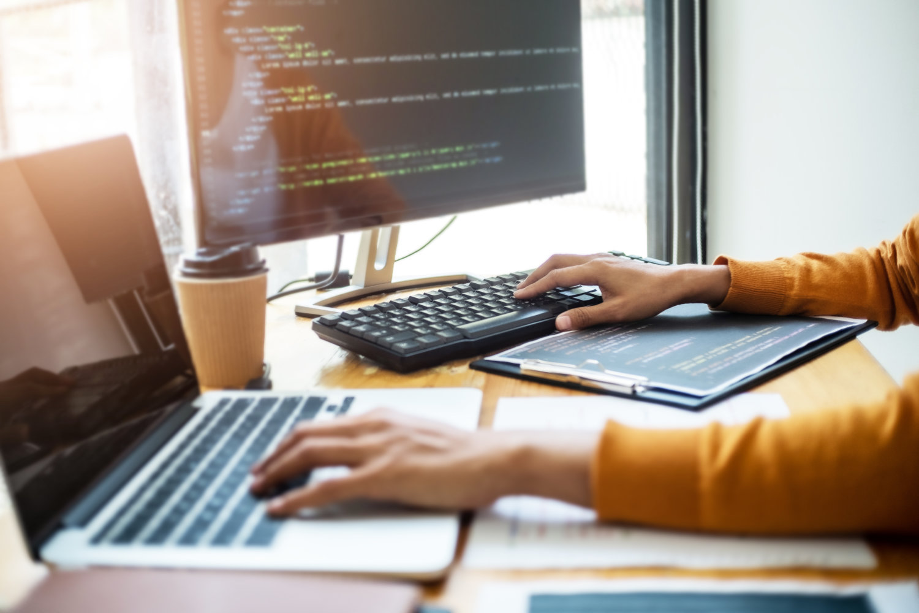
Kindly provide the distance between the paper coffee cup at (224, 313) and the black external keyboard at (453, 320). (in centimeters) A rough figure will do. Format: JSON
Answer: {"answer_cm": 21}
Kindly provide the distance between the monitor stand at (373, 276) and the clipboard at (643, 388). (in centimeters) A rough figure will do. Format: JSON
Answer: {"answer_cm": 47}
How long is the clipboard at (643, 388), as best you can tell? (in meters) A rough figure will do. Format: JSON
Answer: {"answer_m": 0.33}
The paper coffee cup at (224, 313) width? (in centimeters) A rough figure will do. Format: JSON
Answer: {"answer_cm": 7}
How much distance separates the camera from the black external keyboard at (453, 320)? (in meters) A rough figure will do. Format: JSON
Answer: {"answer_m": 1.11}
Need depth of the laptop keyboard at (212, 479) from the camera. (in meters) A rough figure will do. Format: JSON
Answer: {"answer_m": 0.83}
